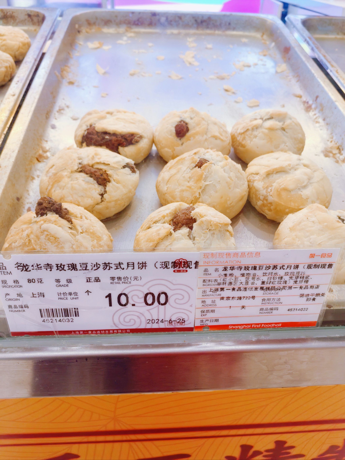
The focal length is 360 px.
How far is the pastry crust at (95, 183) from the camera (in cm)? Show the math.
Edge pixels: (47, 162), (133, 196)
Actual size ~ 7.3 cm
Size in the image = sqrt((133 - 47)**2 + (196 - 162)**2) = 92 px
Depth = focal length * actual size / size in the image = 360 * 7.3 / 92 = 28.6 cm
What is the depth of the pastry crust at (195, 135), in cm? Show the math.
Edge pixels: (153, 142), (229, 133)
Actual size ~ 7.2 cm
Size in the image = sqrt((229 - 153)**2 + (142 - 133)**2) = 77 px
Depth = focal length * actual size / size in the image = 360 * 7.2 / 77 = 33.7 cm
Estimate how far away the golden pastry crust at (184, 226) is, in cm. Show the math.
Edge pixels: (136, 231), (233, 231)
Actual size ~ 6.5 cm
Size in the image = 233 - 136 = 97 px
Depth = focal length * actual size / size in the image = 360 * 6.5 / 97 = 24.1 cm
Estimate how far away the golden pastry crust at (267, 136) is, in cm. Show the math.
Edge pixels: (230, 135), (305, 135)
Actual size ~ 7.1 cm
Size in the image = 305 - 230 = 75 px
Depth = focal length * actual size / size in the image = 360 * 7.1 / 75 = 34.1 cm
